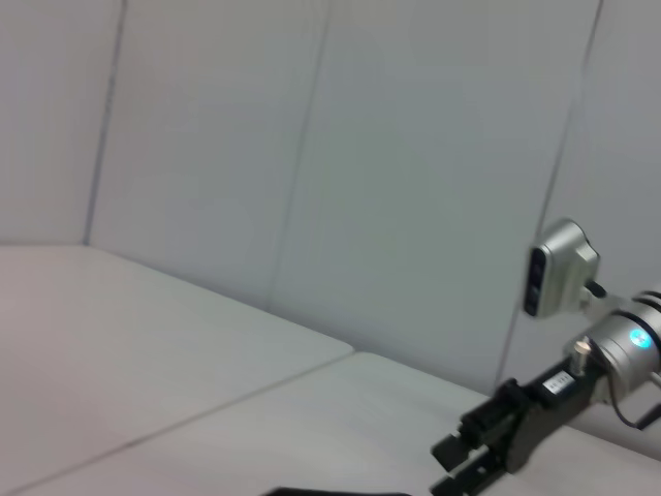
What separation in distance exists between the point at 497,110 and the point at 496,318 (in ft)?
0.905

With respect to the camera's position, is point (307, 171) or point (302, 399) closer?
point (302, 399)

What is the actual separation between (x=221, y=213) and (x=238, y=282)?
4.56 inches

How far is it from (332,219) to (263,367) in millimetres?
277

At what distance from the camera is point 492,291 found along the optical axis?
2.777 feet

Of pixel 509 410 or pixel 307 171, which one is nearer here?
pixel 509 410

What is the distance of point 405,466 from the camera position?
59.1 cm

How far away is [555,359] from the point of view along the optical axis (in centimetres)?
81.8

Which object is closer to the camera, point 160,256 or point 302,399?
point 302,399

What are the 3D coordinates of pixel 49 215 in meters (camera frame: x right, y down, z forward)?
(-0.451, -0.060, 1.045)

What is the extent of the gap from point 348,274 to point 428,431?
309 mm

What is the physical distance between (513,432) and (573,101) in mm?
475

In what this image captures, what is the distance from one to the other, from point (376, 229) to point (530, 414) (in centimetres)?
46.8

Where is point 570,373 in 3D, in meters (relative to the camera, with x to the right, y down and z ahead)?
(0.195, 0.096, 0.502)

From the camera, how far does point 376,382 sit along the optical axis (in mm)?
801

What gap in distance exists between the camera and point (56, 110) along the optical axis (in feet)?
3.293

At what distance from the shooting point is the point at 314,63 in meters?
0.932

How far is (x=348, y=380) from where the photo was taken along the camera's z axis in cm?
78.1

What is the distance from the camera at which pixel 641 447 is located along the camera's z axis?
2.562ft

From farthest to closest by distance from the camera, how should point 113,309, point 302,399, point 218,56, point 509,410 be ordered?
point 218,56 → point 113,309 → point 302,399 → point 509,410

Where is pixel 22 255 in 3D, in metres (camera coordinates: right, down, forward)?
(-0.460, 0.006, 0.971)

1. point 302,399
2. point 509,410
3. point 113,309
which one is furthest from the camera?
point 113,309

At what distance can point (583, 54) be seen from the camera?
78.0 centimetres
